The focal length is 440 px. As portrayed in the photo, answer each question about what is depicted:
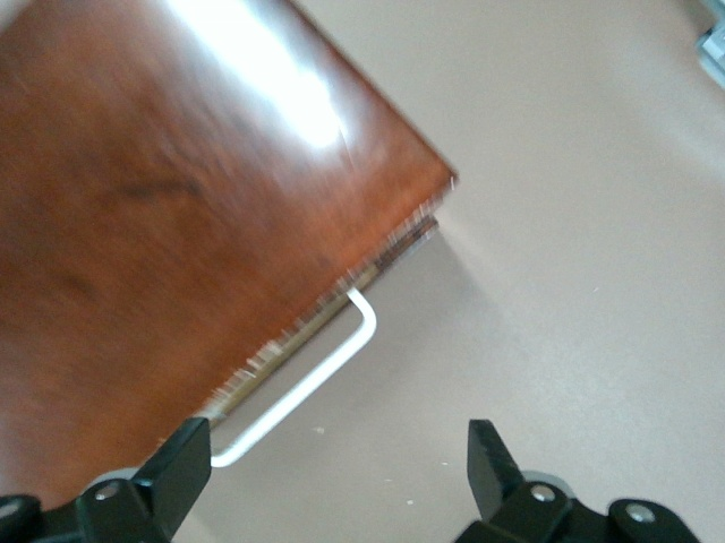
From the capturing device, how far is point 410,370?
456 mm

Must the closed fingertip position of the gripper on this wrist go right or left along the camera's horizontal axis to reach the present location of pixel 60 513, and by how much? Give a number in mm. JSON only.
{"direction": "left", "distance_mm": 65}

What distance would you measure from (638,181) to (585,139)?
68 mm

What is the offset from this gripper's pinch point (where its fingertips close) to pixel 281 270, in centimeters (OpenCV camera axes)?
(-3.7, -6.5, 8.3)

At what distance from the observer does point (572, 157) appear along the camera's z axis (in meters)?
0.44

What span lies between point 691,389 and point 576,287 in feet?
0.50

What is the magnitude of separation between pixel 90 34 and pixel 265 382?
33.5 cm

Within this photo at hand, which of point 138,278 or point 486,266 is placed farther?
point 486,266

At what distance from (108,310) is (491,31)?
431 millimetres

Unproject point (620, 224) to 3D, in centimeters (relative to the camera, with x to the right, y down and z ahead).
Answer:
(25.6, -5.2, 43.9)

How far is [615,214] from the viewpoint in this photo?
1.442 ft

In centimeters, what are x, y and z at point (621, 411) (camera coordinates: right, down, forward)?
(25.9, 13.7, 44.2)

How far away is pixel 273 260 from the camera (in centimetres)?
24.8

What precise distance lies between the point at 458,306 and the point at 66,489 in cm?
34.8

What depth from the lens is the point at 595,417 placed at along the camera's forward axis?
0.44 m

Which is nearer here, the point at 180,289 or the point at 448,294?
the point at 180,289

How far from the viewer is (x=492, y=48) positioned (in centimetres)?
44.4

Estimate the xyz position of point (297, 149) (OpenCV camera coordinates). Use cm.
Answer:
(-3.9, -7.1, 24.6)

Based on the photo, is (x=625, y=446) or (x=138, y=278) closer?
(x=138, y=278)

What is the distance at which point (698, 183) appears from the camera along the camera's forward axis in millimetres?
434

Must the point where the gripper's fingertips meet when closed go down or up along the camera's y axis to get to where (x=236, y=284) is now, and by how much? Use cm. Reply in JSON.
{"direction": "up", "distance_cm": 5.8}

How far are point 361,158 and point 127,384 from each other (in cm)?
18.8

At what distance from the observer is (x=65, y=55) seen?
0.26 m

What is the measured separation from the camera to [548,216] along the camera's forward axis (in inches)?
17.45

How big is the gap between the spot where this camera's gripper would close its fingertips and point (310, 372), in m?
0.30
